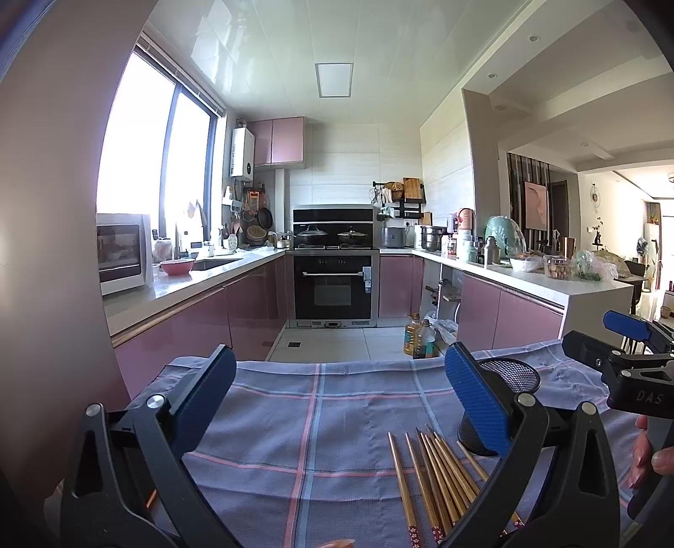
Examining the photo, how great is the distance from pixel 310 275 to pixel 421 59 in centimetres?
209.8

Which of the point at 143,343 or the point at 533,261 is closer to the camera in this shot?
the point at 143,343

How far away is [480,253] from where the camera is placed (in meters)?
1.425

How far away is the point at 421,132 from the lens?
2.694 m

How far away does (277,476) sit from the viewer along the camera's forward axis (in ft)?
0.659

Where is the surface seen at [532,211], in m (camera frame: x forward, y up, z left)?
(2.871, 0.865, -2.738)

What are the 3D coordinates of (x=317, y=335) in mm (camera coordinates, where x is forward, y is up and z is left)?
(2352, -578, 205)

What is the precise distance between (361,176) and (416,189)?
2.140 ft

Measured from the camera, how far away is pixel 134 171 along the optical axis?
3.527 ft

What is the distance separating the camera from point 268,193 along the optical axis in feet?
9.208

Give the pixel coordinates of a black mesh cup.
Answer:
(512, 375)

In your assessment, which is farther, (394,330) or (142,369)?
(394,330)

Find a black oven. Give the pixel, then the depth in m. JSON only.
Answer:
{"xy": [335, 285], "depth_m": 2.453}

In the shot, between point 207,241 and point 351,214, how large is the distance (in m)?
1.513

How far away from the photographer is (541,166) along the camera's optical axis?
2813 millimetres

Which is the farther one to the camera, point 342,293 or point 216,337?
point 342,293

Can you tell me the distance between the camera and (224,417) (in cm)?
28.5

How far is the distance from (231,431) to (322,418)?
0.403 ft

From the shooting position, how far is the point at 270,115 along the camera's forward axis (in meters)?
2.347

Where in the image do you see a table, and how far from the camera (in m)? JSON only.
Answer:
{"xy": [295, 422], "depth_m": 0.297}
